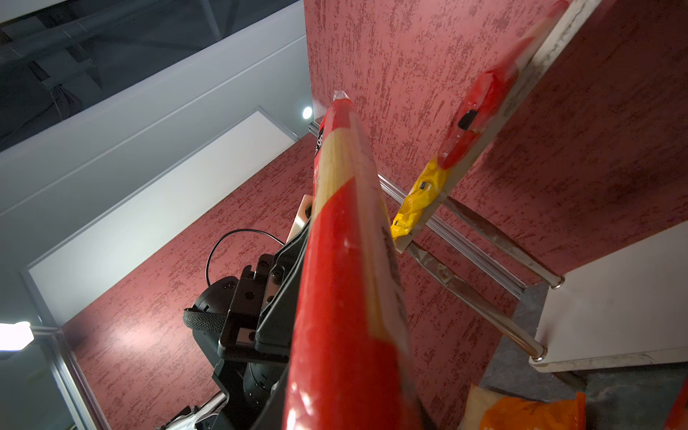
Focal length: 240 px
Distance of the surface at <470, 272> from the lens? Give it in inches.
The depth is 31.7 in.
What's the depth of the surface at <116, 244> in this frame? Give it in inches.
Close to 32.5 in.
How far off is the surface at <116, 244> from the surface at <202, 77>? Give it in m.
It comes to 1.284 m.
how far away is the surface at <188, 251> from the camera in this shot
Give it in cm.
79.7 cm.
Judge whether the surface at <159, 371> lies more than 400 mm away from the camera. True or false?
True.
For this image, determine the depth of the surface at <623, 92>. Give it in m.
Approximately 0.364 m.
